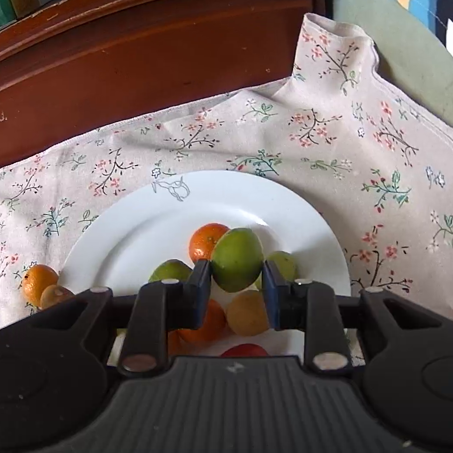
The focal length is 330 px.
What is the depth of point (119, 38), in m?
0.276
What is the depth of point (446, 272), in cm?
17.7
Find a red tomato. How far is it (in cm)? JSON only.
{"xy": [247, 349], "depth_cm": 15.9}
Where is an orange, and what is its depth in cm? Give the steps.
Pixel: (203, 241)
Endpoints: (192, 261), (216, 223)
Size in the image = √((216 - 192)² + (261 - 223)²) = 45 px
Actual size ≈ 2.9 cm
Depth = focal length · actual size / size in the image = 330 · 2.9 / 45 = 21.3 cm
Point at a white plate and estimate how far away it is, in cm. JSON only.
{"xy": [147, 229], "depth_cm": 24.5}
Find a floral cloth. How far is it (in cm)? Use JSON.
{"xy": [424, 221], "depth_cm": 20.4}
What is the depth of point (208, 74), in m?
0.325
